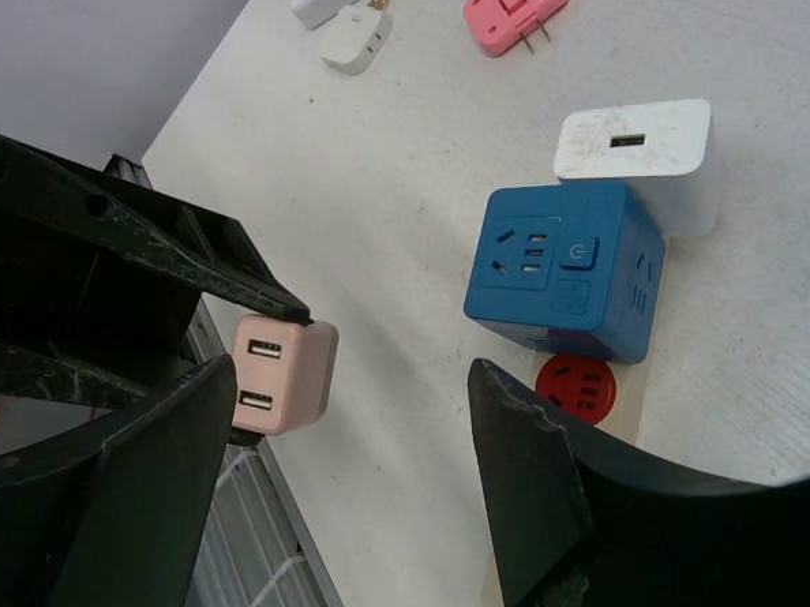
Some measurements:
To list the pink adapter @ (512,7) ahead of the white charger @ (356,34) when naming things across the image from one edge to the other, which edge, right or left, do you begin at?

Right

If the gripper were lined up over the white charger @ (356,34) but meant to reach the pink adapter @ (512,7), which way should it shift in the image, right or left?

Right

